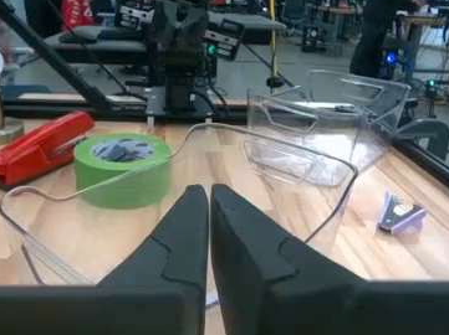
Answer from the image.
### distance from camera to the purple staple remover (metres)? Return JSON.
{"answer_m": 0.44}

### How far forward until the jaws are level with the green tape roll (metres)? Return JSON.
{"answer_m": 0.37}

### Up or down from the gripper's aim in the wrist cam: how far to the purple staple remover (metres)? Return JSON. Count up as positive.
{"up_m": -0.19}

